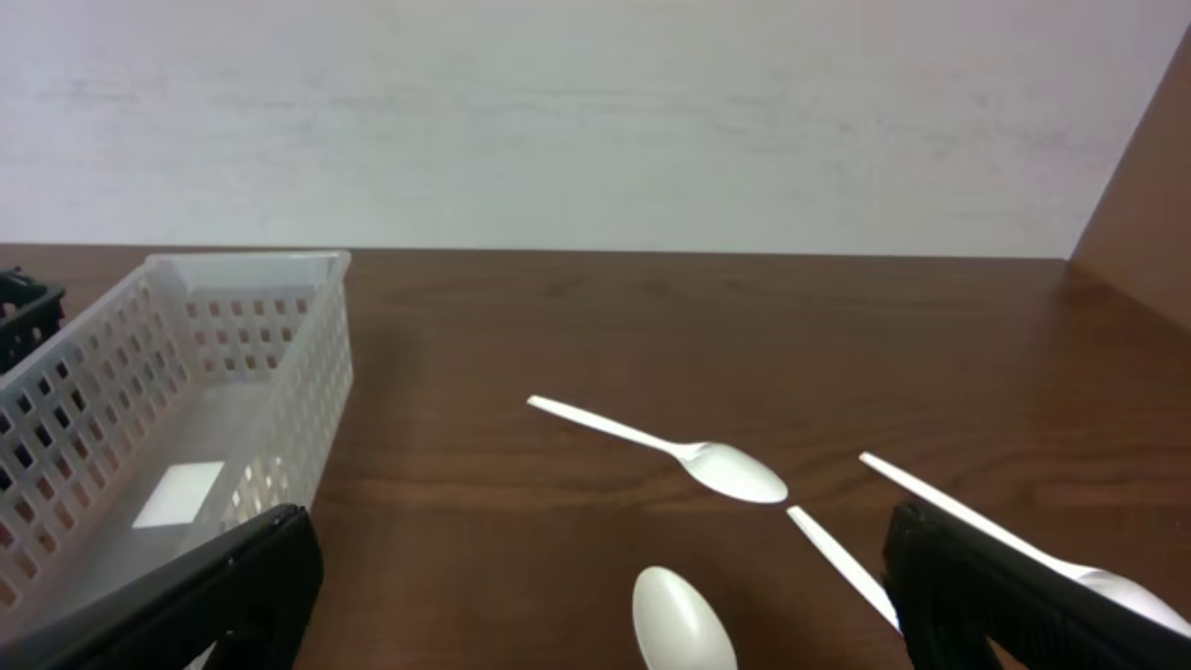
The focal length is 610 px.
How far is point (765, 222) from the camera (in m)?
0.616
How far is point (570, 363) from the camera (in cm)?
44.2
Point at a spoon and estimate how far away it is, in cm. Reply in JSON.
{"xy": [683, 643], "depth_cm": 25.1}
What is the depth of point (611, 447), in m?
0.365
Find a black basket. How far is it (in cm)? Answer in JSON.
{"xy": [30, 300], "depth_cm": 34.1}
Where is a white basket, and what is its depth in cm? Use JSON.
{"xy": [192, 373], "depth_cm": 39.4}
